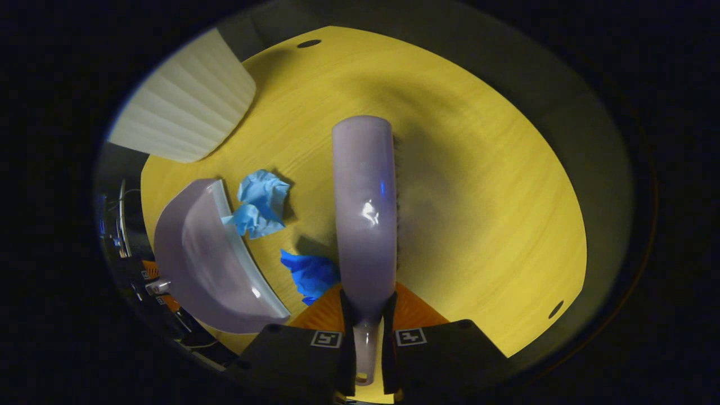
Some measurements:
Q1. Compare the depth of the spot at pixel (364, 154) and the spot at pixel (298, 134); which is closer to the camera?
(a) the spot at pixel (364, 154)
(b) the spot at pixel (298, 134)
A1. a

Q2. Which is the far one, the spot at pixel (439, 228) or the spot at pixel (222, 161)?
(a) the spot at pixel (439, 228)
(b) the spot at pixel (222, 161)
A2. b

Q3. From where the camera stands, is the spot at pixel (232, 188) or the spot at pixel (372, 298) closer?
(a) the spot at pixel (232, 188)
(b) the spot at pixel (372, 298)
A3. b

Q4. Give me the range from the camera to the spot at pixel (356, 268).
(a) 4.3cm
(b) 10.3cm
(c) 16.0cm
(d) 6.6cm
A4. b

